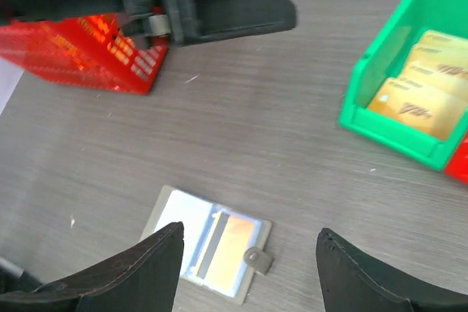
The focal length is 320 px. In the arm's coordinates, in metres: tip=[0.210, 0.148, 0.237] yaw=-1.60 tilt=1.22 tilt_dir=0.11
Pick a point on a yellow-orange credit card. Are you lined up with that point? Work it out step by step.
Yellow-orange credit card: at (423, 107)
Where the gripper would land if it went straight down: (323, 270)
Offset right in the image ≈ 0.126 m
Offset up in the image ≈ 0.175 m
Image right, in the arm's axes = (cos(yaw), sin(yaw)) = (cos(-1.60), sin(-1.60)) = (-0.029, -1.000)
Image up, in the arm's axes = (-sin(yaw), cos(yaw)) = (1.000, -0.029)
Move = offset right · image right + offset up · image up = 0.126 · (-0.029, -1.000) + 0.175 · (1.000, -0.029) = (0.171, -0.131) m
Goal = tip + move = (0.210, 0.148) + (0.171, -0.131) = (0.381, 0.017) m
Distance to move = √(0.171² + (-0.131)²) = 0.215 m
Lined up (within 0.02 m)? 0.215 ≥ 0.02, so no
